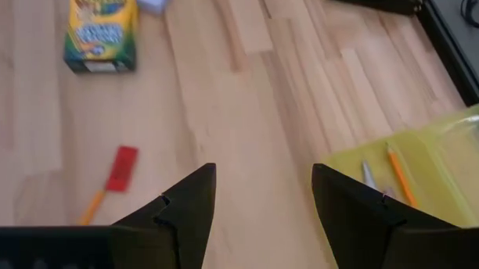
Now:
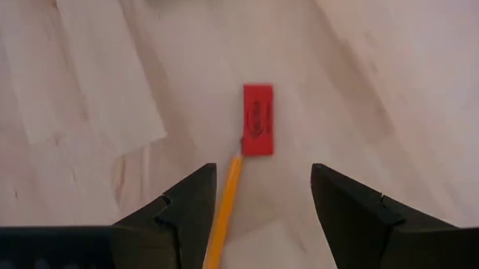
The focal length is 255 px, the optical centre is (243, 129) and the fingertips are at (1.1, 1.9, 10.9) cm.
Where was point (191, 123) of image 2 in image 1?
[80, 164]
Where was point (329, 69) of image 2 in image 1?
[175, 145]
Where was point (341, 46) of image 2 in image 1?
[189, 131]
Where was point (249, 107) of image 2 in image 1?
[118, 160]
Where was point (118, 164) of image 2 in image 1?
[23, 182]
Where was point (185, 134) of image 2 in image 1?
[73, 170]
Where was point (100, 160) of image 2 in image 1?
[12, 177]
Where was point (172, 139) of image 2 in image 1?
[64, 172]
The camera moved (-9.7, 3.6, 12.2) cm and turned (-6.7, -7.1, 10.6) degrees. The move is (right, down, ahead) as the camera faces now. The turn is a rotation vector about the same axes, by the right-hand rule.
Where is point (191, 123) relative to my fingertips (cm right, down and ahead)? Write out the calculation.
In image 1: (80, 164)
Lens distortion: small
With the camera's turn undone = (80, 164) rotated by (6.7, 7.1, -10.6) degrees = (129, 157)
Disparity in x = 129 - 191 = -62 px
Pixels from centre = 129 - 243 = -114 px
Depth = (focal length · move right - pixels from centre · move ahead) / disparity = (255 · (-9.7) - (-114) · 12.2) / (-62) = (-2473.5 - (-1390.8)) / (-62) = -1082.7 / (-62) = 17.5 cm
Right of the camera = (x - centre x) · depth / focal length = (191 - 243) · 17.5 / 255 = -3.6 cm
Down from the camera = (y - centre y) · depth / focal length = (123 - 129) · 17.5 / 255 = -0.4 cm
From the fingertips = (right, down, depth) - fingertips = (-3.6, -0.4, 17.5) - (1.1, 1.9, 10.9) = (-4.7, -2.3, 6.6) cm
Between the fingers? no
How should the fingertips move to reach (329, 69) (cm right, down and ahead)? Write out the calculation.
In image 1: (175, 145)
Lens distortion: small
With the camera's turn undone = (175, 145) rotated by (6.7, 7.1, -10.6) degrees = (209, 124)
Disparity in x = 209 - 329 = -120 px
Pixels from centre = 209 - 243 = -34 px
Depth = (focal length · move right - pixels from centre · move ahead) / disparity = (255 · (-9.7) - (-34) · 12.2) / (-120) = (-2473.5 - (-414.8)) / (-120) = -2058.7 / (-120) = 17.2 cm
Right of the camera = (x - centre x) · depth / focal length = (329 - 243) · 17.2 / 255 = 5.8 cm
Down from the camera = (y - centre y) · depth / focal length = (69 - 129) · 17.2 / 255 = -4.0 cm
From the fingertips = (right, down, depth) - fingertips = (5.8, -4.0, 17.2) - (1.1, 1.9, 10.9) = (4.7, -5.9, 6.3) cm
Between the fingers? no
